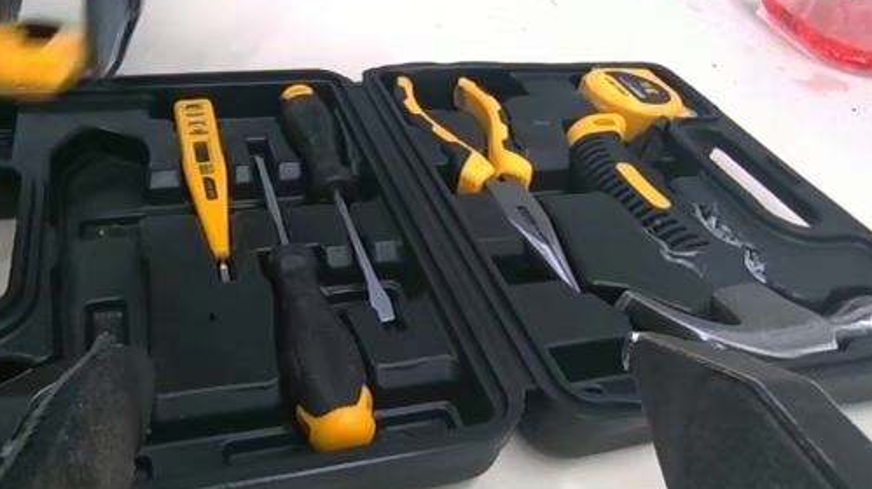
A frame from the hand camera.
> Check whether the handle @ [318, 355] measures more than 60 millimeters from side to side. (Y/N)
N
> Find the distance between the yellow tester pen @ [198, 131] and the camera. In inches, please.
11.8 inches or so.
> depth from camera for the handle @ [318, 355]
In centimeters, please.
Somewhere near 20.5 centimeters.
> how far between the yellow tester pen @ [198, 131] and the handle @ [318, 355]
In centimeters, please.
14.1 centimeters or so.
